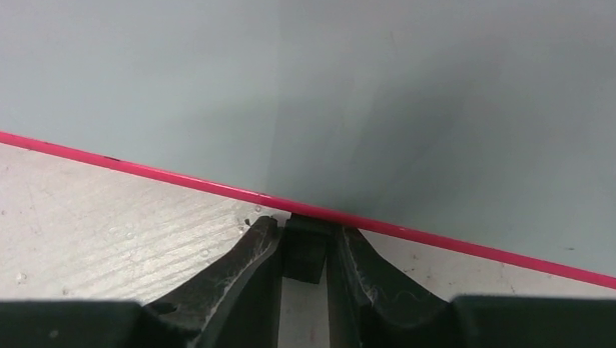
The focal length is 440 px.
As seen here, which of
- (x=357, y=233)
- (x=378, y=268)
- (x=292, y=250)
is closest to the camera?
(x=378, y=268)

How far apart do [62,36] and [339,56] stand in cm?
10.4

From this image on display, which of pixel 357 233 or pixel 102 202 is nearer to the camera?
pixel 357 233

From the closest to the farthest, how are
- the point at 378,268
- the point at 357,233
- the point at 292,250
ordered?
1. the point at 378,268
2. the point at 357,233
3. the point at 292,250

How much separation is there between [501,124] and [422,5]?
0.052 meters

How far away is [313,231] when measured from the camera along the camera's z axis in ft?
0.458

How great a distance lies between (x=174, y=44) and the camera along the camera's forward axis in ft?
0.534

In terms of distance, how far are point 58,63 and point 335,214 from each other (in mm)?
117

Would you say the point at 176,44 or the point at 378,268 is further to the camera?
the point at 176,44

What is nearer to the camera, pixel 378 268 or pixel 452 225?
pixel 378 268

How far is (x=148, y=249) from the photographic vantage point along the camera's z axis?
152mm

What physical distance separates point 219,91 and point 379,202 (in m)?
0.071

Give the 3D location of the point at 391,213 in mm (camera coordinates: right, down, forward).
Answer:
(30, 14, 157)

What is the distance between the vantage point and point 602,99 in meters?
0.156

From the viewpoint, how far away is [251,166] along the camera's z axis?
158 millimetres

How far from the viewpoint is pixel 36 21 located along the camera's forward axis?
0.164 metres

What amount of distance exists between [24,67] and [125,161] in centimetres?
5.3

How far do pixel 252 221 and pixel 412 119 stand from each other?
68 mm

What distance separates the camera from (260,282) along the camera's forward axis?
0.296 ft

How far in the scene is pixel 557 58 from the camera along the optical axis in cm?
15.6

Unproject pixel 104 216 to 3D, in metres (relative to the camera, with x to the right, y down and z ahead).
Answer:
(-0.072, 0.015, 0.154)

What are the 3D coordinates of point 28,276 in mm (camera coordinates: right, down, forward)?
(-97, 36, 151)

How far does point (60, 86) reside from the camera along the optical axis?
0.526ft
